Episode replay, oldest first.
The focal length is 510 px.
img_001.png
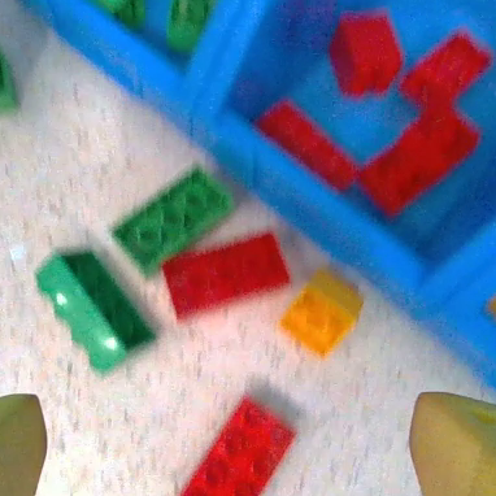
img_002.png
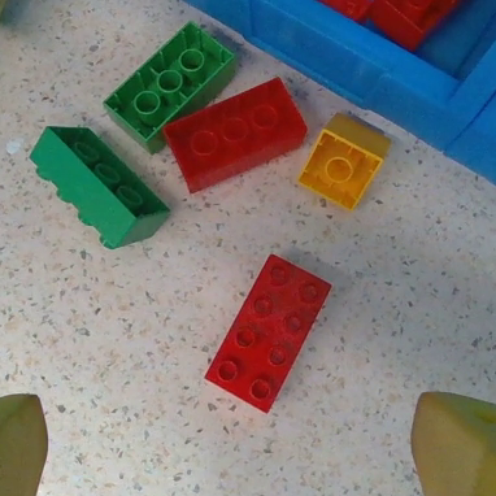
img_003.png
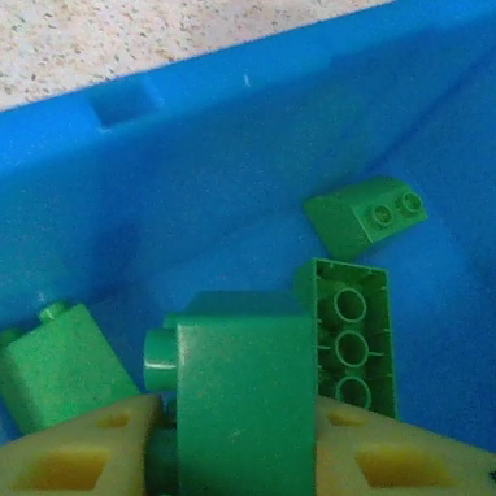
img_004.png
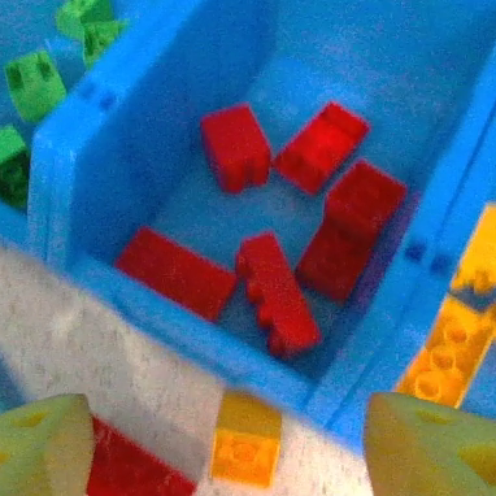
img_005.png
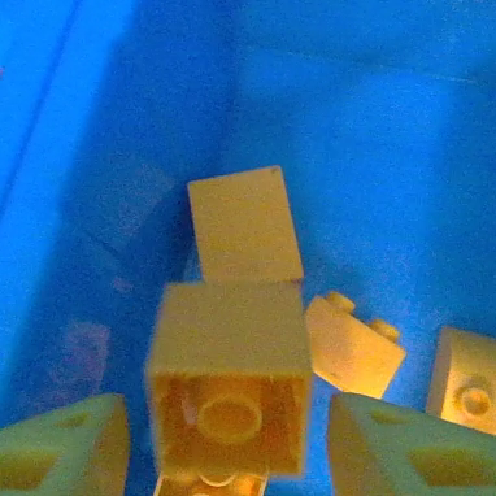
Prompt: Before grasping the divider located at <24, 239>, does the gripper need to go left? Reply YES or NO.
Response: YES.

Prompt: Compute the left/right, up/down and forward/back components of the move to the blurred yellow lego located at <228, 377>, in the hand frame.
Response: Right by 0.0 cm, up by 1.0 cm, forward by 0.0 cm.

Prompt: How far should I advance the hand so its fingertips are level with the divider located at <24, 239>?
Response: Roughly 0.9 cm.

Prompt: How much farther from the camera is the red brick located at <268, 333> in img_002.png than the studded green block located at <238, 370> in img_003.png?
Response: 15.6 cm.

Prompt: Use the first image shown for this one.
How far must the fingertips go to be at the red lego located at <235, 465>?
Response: Roughly 16.7 cm.

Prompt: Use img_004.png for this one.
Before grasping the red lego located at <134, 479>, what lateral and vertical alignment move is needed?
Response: Left by 4.2 cm, down by 13.9 cm.

